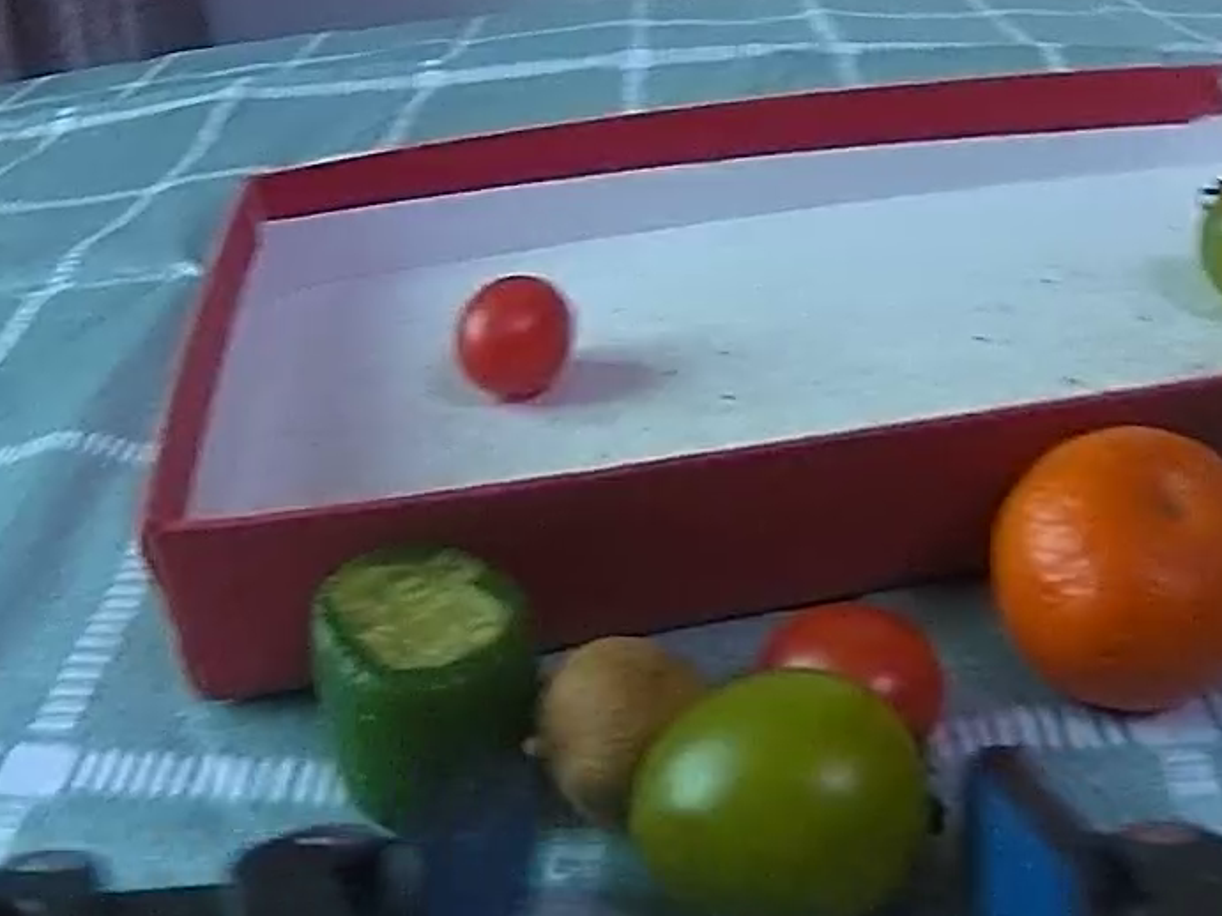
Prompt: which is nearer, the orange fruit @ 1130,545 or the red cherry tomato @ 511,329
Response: the orange fruit

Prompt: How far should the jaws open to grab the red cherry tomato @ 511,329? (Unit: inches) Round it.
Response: approx. 1 in

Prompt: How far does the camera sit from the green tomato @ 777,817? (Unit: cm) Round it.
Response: approx. 14 cm

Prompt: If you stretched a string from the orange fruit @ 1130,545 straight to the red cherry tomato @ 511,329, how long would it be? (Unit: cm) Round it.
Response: approx. 15 cm

